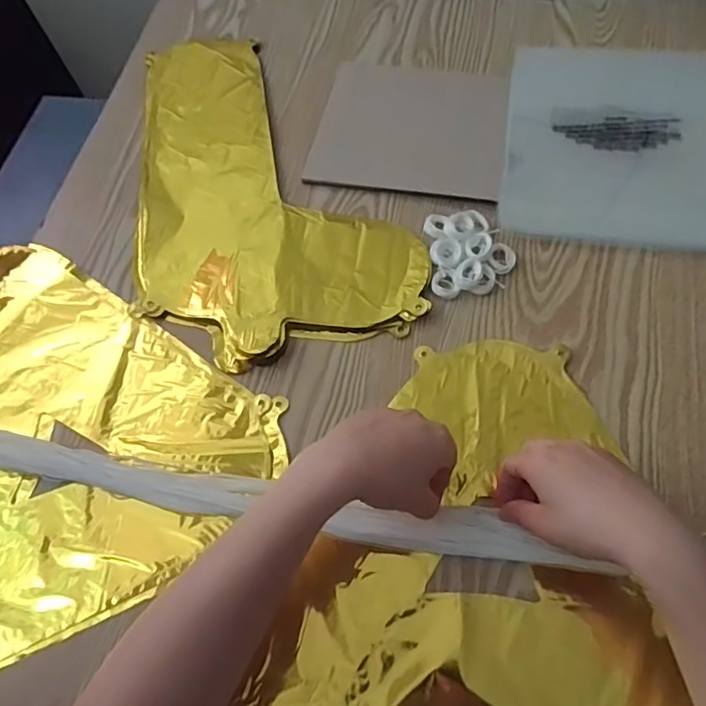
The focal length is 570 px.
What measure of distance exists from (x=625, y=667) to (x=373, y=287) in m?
0.334

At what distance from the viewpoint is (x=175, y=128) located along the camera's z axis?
23.88 inches

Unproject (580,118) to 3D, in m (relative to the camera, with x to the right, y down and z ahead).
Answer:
(0.222, -0.226, 0.556)

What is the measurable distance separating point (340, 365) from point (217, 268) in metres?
0.149

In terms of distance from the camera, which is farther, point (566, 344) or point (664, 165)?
point (664, 165)

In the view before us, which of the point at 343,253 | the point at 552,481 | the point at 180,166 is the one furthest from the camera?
the point at 180,166

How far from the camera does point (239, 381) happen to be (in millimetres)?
468

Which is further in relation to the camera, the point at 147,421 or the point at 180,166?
the point at 180,166

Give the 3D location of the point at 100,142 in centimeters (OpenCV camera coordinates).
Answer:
(-26.3, -21.9, 61.8)

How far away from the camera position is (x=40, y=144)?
2.179 feet

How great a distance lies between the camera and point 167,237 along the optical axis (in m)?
0.545

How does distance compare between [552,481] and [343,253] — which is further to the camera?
[343,253]

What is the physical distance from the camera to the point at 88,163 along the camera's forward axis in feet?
1.991

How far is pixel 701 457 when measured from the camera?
1.305 ft

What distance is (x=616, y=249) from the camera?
1.610 ft

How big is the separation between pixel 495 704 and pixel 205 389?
31.1 centimetres

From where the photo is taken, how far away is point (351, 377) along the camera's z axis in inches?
18.10

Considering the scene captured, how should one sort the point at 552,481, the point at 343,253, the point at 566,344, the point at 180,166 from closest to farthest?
the point at 552,481, the point at 566,344, the point at 343,253, the point at 180,166

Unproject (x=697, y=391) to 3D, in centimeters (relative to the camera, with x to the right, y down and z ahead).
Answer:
(26.3, 3.0, 42.2)

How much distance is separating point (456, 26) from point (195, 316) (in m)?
0.450

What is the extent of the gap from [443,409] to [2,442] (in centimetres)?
34.7

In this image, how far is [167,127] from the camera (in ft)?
1.992

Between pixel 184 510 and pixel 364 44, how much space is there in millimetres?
540
